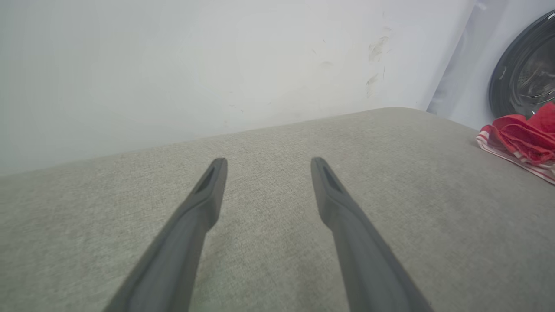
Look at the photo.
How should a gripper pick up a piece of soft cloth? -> Pinch a raised fold gently
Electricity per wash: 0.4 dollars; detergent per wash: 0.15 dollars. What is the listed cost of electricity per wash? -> 0.4 dollars
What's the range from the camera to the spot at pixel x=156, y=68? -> 13.9 inches
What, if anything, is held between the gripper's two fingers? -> Nothing
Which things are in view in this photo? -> A speckled grey surface, a pale wall, red and white fabric, a dark round object and two gripper fingers are in view.
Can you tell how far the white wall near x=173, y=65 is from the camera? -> 14.3 inches
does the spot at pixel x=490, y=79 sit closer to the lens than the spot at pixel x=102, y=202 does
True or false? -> False
